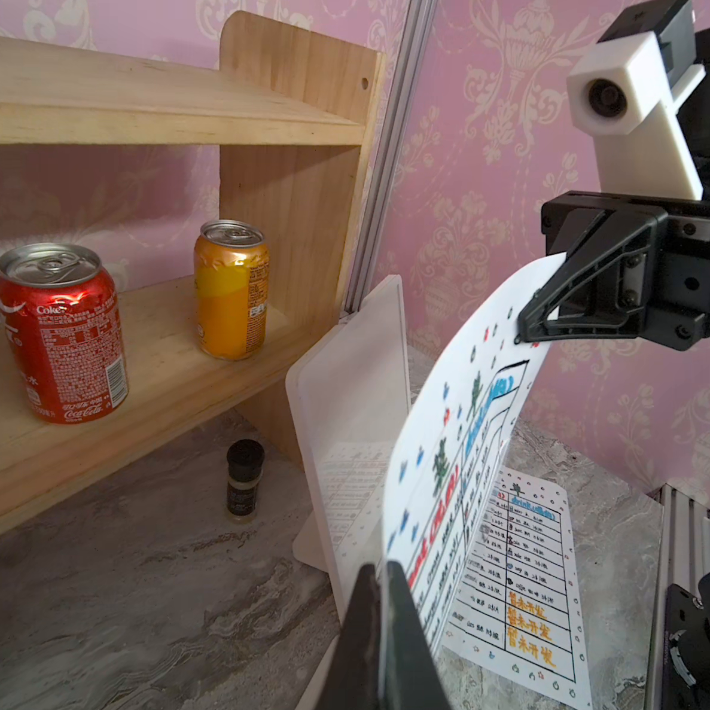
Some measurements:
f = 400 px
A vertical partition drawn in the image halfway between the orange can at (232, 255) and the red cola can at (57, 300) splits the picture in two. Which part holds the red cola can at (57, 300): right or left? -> left
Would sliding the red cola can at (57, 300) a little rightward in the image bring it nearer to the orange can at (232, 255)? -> yes
